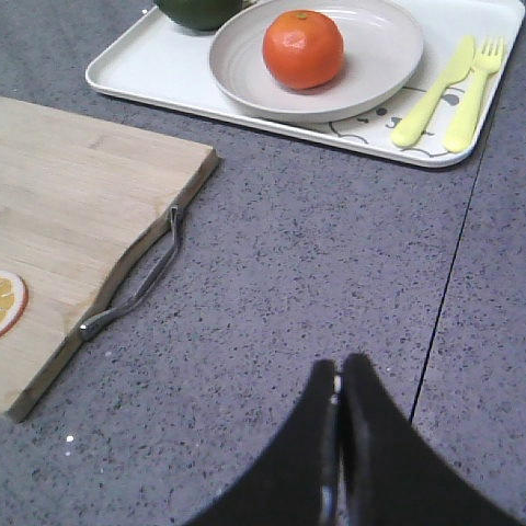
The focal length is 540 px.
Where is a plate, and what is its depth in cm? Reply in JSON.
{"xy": [382, 38], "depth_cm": 54.6}
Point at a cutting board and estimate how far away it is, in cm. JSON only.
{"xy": [86, 189], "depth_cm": 41.8}
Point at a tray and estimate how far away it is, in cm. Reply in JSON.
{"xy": [157, 66], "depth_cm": 54.0}
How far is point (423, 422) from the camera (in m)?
0.31
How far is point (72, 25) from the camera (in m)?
0.60
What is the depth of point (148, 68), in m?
0.54
